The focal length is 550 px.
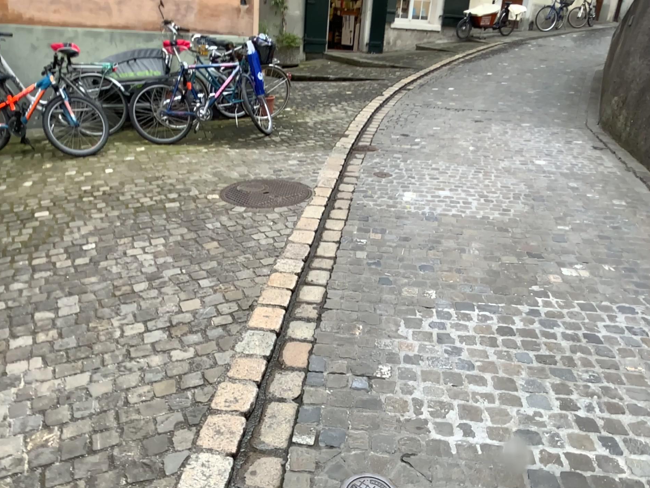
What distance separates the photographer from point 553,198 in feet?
15.2

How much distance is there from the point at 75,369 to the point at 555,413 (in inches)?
77.7

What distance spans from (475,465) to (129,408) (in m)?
1.28

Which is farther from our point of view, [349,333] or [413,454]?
[349,333]

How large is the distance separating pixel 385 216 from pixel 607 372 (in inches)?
78.8

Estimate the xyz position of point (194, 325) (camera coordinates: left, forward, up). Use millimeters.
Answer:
(622, 2591, -388)

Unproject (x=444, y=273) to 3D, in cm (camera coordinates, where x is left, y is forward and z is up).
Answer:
(-72, 328, -18)

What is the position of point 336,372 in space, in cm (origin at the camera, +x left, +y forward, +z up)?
(-5, 236, -55)

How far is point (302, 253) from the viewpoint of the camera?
11.2ft

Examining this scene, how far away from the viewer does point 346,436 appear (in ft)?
6.59

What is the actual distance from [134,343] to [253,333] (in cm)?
53

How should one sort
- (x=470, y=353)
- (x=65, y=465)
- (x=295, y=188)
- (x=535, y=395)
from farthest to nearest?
(x=295, y=188) > (x=470, y=353) > (x=535, y=395) > (x=65, y=465)

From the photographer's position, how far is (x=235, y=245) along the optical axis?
347 cm

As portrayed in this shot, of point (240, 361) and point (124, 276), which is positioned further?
point (124, 276)

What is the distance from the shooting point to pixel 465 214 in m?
4.22

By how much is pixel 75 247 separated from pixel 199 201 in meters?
1.07

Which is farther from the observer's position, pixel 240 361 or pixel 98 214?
pixel 98 214

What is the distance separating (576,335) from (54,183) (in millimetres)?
4377

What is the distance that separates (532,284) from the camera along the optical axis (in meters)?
3.18

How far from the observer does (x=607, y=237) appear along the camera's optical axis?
12.7 feet

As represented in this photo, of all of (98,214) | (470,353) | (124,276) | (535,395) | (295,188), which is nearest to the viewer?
(535,395)

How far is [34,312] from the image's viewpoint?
2728 mm

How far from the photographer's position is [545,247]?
12.1 ft
